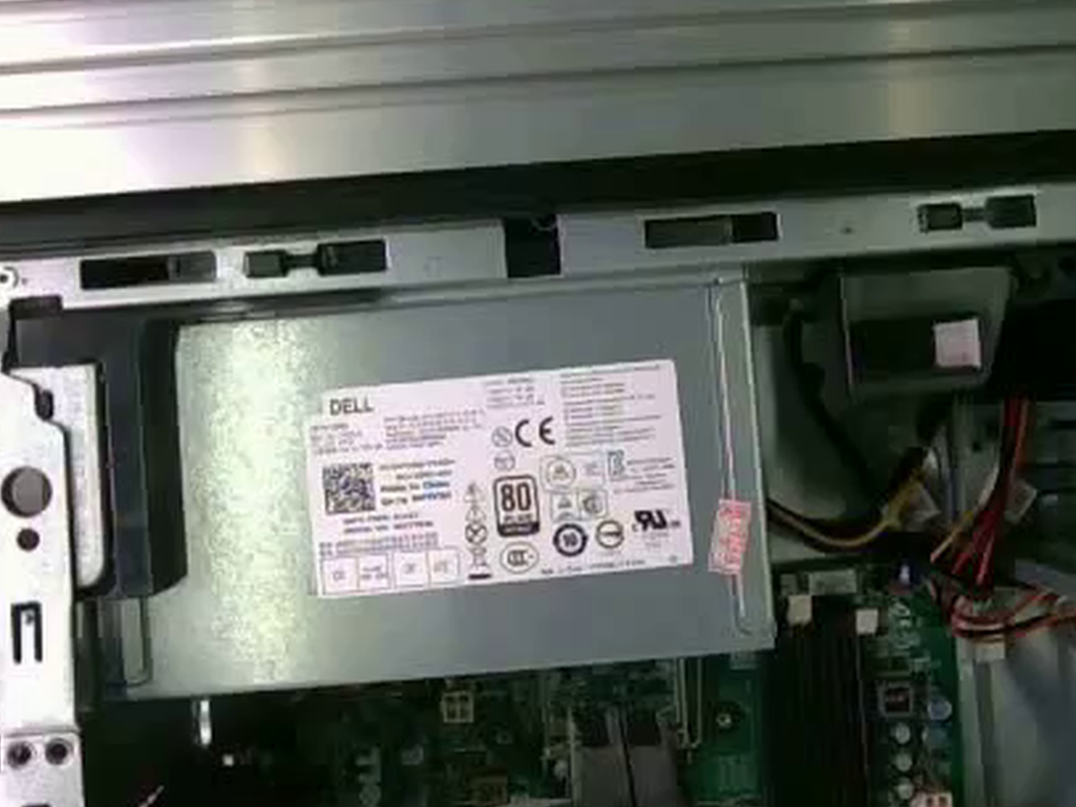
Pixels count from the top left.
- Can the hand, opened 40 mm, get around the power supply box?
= no
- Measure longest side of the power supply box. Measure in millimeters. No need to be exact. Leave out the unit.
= 118
